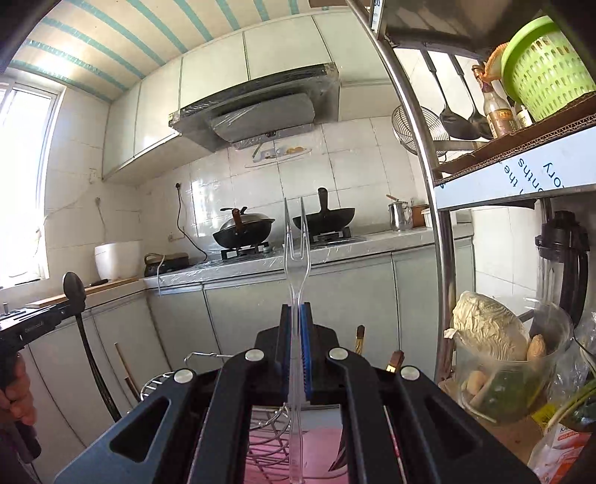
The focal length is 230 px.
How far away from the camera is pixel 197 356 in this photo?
3.257 feet

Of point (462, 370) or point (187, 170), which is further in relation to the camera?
point (187, 170)

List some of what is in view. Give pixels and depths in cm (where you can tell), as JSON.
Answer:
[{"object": "clear plastic fork", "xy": [298, 272]}, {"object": "vegetable bowl", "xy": [503, 357]}, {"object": "wire dish rack", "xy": [268, 443]}, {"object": "pink cup", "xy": [317, 460]}, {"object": "metal shelf post", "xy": [428, 179], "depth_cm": 34.6}]

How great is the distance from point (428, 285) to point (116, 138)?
6.967 ft

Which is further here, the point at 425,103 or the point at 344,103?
the point at 344,103

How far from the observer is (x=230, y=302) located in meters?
0.929

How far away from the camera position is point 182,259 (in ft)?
4.325

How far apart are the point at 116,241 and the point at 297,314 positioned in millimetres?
1824

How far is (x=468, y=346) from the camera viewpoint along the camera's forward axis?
271mm

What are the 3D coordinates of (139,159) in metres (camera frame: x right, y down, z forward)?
(-1.027, -0.620, 1.155)

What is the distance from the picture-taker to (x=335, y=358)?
76 mm

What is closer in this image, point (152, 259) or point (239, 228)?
point (239, 228)

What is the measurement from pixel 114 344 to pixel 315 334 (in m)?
1.077

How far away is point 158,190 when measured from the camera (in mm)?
1559

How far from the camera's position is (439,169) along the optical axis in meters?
0.300

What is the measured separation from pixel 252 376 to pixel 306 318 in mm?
42

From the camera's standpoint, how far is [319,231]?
110.6cm

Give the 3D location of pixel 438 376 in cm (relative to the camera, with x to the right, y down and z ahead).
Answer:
(30.2, 26.1, 36.7)
